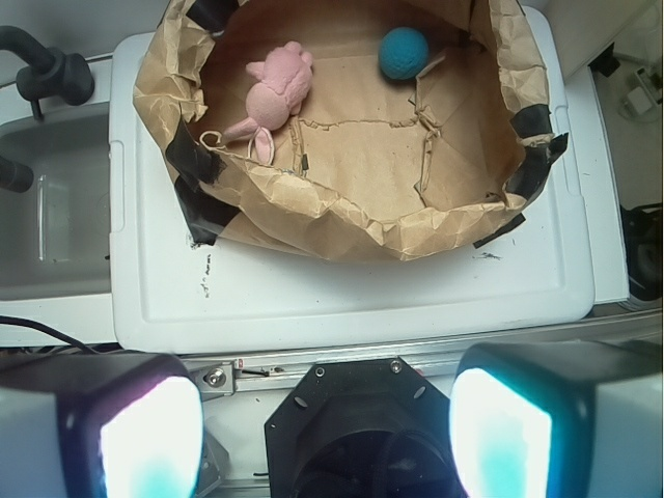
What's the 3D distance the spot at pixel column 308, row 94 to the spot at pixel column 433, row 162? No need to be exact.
5 inches
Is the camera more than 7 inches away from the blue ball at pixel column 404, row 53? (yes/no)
yes
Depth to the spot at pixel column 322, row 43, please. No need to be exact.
11 inches
